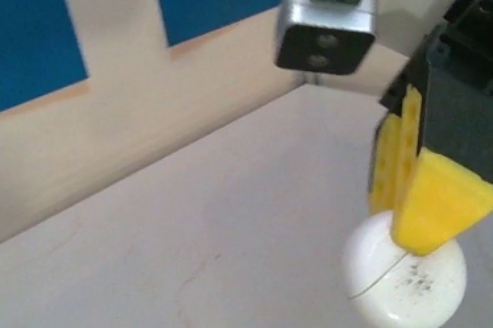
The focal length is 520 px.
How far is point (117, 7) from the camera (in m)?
0.642
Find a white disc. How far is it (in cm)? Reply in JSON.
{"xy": [407, 293], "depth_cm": 19.3}
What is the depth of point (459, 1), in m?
0.202
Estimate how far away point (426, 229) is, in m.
0.191
